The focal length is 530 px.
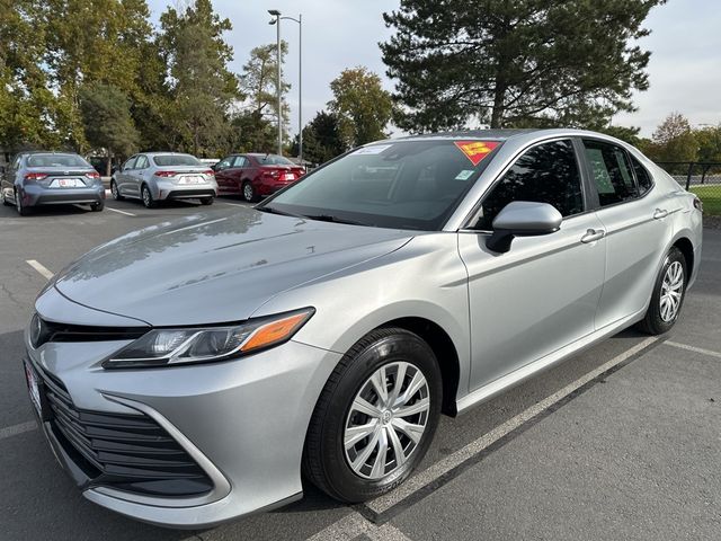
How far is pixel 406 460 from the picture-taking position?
7.51 ft

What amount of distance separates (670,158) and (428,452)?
79.3m

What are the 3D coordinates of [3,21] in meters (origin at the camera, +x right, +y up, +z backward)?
(-20.36, 14.19, -30.14)

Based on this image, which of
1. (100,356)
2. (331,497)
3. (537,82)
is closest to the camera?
(100,356)

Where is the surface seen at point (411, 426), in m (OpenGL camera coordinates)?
(0.22, -0.67, -2.26)

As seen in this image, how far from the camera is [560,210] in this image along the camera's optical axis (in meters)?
2.97

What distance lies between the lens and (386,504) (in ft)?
7.24

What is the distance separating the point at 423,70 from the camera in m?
22.2

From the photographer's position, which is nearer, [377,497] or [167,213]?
[377,497]

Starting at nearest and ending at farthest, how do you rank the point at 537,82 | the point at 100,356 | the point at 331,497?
1. the point at 100,356
2. the point at 331,497
3. the point at 537,82

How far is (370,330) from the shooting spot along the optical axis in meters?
2.02

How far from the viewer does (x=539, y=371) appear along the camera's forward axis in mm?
2814

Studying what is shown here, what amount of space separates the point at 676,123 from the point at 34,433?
88080 mm

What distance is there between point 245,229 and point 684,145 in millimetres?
81410

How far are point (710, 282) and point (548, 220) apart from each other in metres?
4.75

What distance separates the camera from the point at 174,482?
1.76 meters

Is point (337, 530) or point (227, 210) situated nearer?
point (337, 530)

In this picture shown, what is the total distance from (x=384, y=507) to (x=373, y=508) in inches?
1.9

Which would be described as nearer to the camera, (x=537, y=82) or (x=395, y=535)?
(x=395, y=535)

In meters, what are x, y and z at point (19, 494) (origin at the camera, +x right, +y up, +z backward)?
(-1.47, -0.96, -2.27)

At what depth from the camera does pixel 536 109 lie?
2138cm

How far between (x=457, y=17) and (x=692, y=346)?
1966 centimetres

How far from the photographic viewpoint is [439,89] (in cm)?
2123
